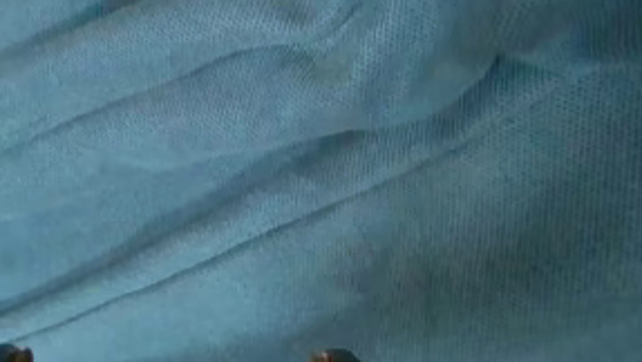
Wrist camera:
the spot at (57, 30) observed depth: 17.3 centimeters
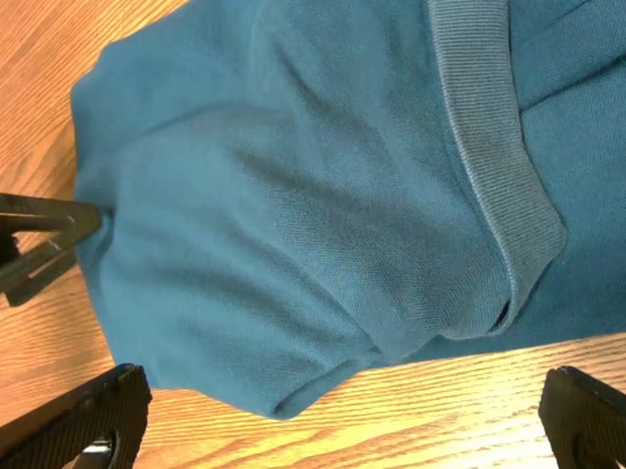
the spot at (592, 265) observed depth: 16.5 centimeters
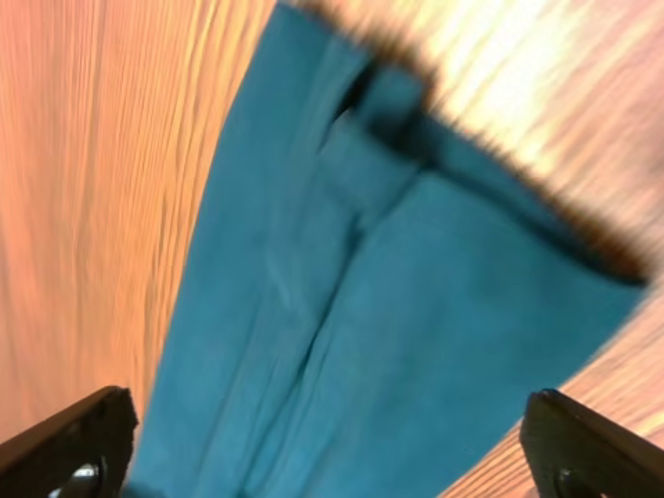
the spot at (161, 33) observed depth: 26.1 centimeters
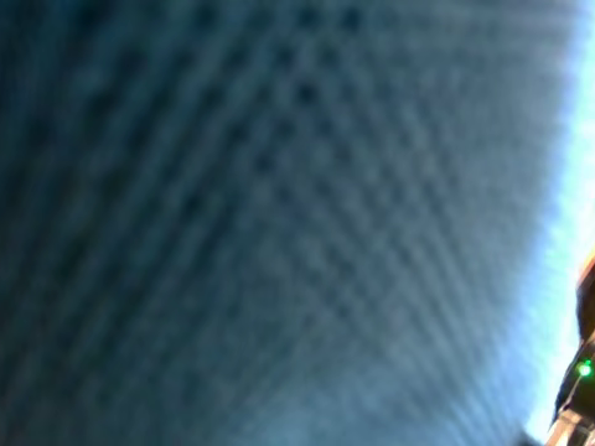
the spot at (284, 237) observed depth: 5.6 centimeters
